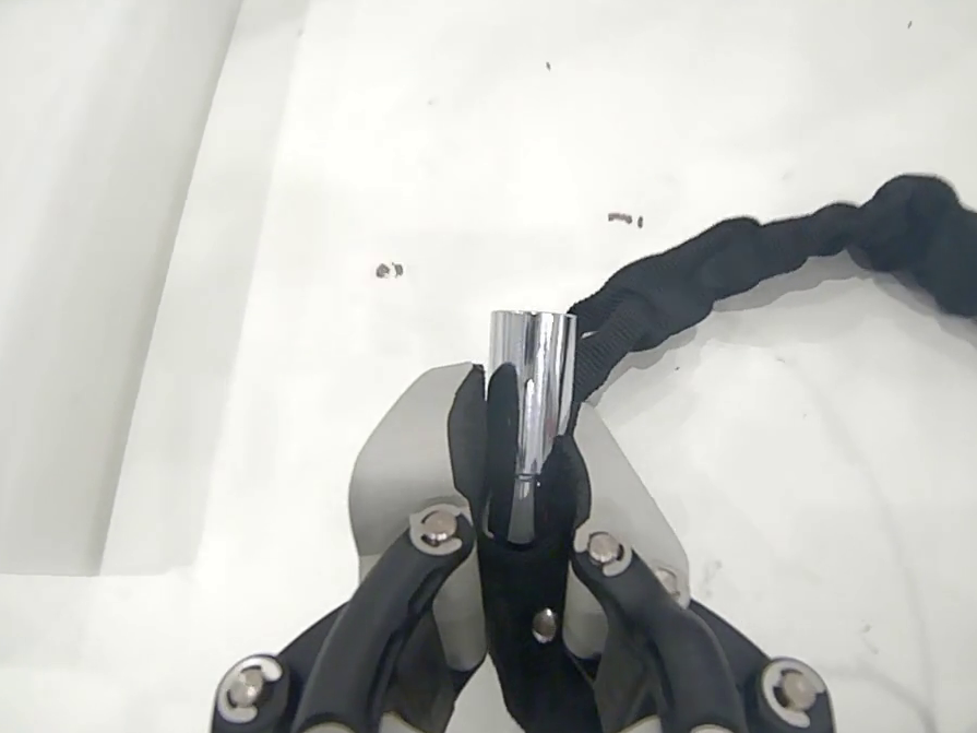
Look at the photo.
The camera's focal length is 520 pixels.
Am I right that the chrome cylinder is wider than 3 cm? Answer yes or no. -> no
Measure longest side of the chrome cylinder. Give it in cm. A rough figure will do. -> 5
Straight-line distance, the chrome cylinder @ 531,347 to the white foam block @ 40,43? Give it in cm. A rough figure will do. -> 25
